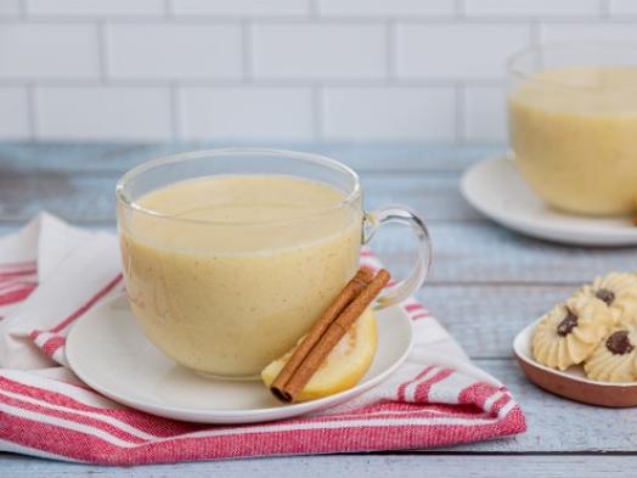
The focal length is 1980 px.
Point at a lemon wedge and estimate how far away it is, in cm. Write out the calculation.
Position in the image: (337, 361)
Opposite edges: (266, 386), (377, 337)
Size in pixels = sqrt((377 - 266)^2 + (386 - 337)^2) = 121 px
Physical size: about 5.4 cm
Distance = focal length * physical size / size in pixels = 1980 * 5.4 / 121 = 88.4 cm
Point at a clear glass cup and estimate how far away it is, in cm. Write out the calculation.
Position in the image: (244, 258)
Opposite edges: (125, 277), (427, 231)
Size in pixels = sqrt((427 - 125)^2 + (277 - 231)^2) = 305 px
Physical size: about 13.5 cm
Distance = focal length * physical size / size in pixels = 1980 * 13.5 / 305 = 87.6 cm
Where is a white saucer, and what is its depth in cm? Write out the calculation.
Position in the image: (187, 391)
Opposite edges: (71, 366), (387, 376)
Size in pixels = sqrt((387 - 71)^2 + (376 - 366)^2) = 316 px
Physical size: about 14.4 cm
Distance = focal length * physical size / size in pixels = 1980 * 14.4 / 316 = 90.2 cm
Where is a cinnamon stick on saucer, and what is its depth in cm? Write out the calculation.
Position in the image: (328, 332)
Opposite edges: (276, 397), (381, 269)
Size in pixels = sqrt((381 - 276)^2 + (397 - 269)^2) = 166 px
Physical size: about 7.3 cm
Distance = focal length * physical size / size in pixels = 1980 * 7.3 / 166 = 87.1 cm
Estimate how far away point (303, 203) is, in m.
0.918
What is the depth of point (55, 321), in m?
0.953
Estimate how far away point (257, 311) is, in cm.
86.9
